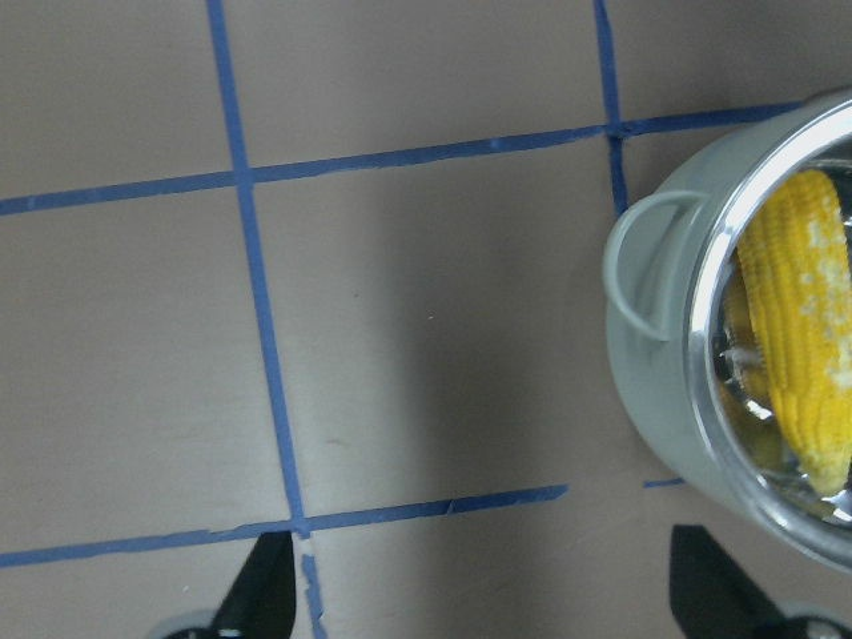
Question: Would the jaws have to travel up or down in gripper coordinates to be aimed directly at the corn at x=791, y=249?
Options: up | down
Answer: up

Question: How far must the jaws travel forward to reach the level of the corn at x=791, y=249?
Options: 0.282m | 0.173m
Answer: 0.173m

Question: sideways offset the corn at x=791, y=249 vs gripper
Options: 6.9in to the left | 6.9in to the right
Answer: 6.9in to the right

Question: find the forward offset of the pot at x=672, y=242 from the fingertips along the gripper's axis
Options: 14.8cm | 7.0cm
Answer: 14.8cm

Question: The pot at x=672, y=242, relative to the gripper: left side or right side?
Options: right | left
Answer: right

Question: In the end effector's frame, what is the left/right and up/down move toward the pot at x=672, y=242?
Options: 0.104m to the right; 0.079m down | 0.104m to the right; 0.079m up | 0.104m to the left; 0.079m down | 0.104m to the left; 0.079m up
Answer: 0.104m to the right; 0.079m up

